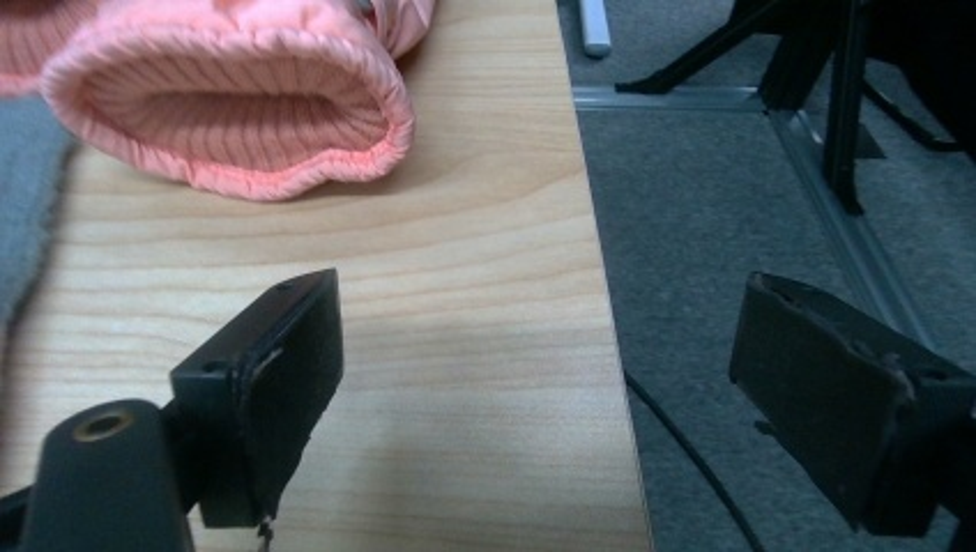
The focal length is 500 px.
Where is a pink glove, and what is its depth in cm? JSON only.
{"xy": [233, 118], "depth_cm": 14.4}
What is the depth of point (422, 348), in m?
0.127
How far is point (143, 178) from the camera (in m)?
0.164
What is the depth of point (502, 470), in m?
0.109
